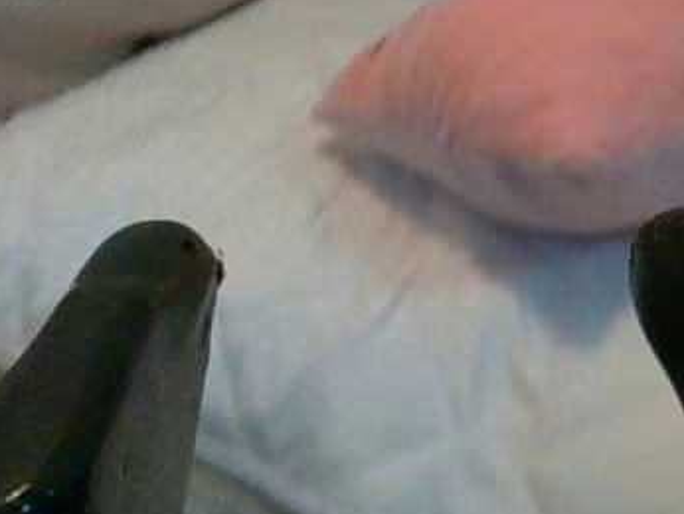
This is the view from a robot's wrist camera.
Along the camera's viewing axis, the spot at pixel (503, 317) is 17.0 inches out.
Along the camera's viewing axis, the spot at pixel (0, 115) is 27.7 inches out.
Along the camera's viewing axis, the spot at pixel (137, 348) is 2.9 inches out.
Along the camera's viewing axis, the spot at pixel (611, 84) is 14.8 inches out.
Along the camera's viewing axis, the spot at pixel (465, 171) is 16.0 inches out.
Along the camera's viewing axis, the spot at pixel (388, 329) is 17.3 inches out.
